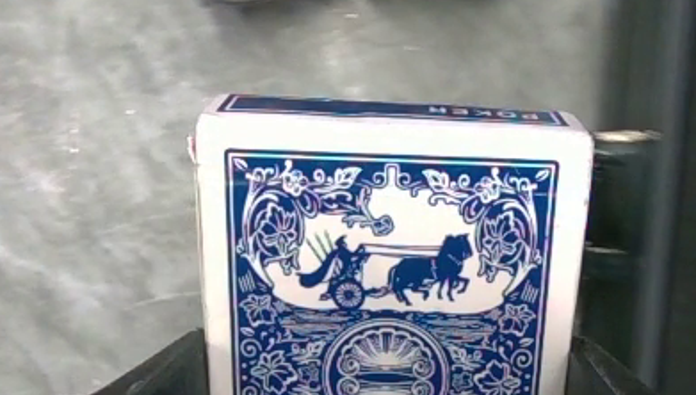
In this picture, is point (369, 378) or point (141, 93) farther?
point (141, 93)

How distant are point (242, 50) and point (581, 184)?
128 millimetres

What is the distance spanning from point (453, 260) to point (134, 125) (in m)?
0.129

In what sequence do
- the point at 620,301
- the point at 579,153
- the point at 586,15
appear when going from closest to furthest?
1. the point at 579,153
2. the point at 620,301
3. the point at 586,15

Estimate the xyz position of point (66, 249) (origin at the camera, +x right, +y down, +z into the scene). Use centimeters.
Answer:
(-8.0, 1.6, 22.9)

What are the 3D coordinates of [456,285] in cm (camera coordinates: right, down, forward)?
(1.9, 1.5, 12.9)

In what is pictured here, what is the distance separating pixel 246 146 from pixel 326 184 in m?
0.014

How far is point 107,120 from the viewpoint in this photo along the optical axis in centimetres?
22.7

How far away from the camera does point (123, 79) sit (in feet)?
0.741

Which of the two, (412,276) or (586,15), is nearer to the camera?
(412,276)

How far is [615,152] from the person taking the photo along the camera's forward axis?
0.588 ft

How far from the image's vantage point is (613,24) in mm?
223

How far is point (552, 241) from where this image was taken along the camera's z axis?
126 millimetres

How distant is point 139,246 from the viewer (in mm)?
229

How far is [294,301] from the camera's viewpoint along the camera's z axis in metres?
0.133

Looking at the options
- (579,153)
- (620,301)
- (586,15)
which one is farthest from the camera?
(586,15)

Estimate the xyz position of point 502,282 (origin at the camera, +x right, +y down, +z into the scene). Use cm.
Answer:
(2.6, 1.4, 12.8)

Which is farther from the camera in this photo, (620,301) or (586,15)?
(586,15)

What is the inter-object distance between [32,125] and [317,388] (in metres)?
0.134

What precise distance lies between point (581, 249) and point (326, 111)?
0.048m

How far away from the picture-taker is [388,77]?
0.225 m

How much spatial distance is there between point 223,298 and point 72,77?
119mm

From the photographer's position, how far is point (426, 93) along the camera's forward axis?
0.225m
